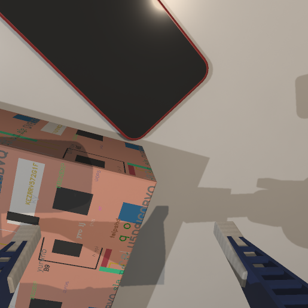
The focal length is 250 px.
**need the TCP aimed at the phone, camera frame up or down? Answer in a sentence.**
To line up on the phone, the camera view shows the gripper should go up.

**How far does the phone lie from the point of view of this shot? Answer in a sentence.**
The phone sits 15.1 centimeters from the camera.

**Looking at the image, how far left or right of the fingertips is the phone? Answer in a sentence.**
The side-to-side move that centers the gripper on the phone is 1.2 centimeters left.

